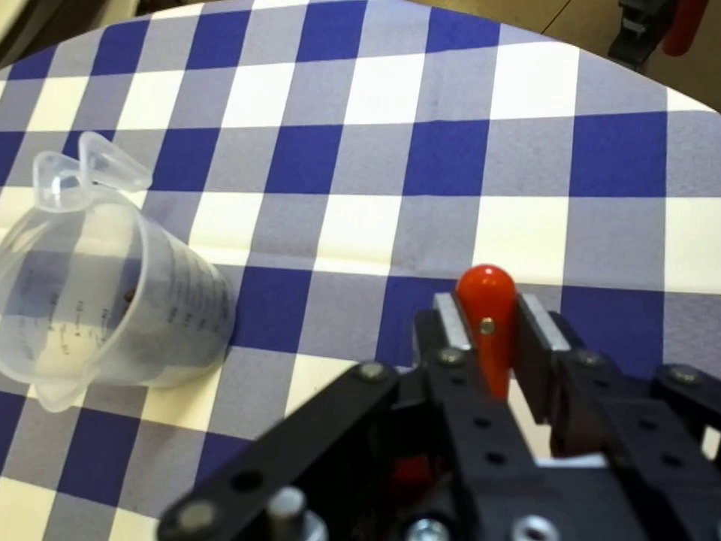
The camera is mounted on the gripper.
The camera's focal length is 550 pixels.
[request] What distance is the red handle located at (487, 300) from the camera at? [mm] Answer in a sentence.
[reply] Measured from the camera, the red handle located at (487, 300) is 164 millimeters away.
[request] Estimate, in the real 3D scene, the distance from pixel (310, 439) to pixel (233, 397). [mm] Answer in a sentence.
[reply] From pixel (310, 439) to pixel (233, 397) it is 197 millimeters.
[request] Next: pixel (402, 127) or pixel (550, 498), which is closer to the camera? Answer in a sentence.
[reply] Looking at pixel (402, 127) and pixel (550, 498), the camera sits closer to pixel (550, 498).
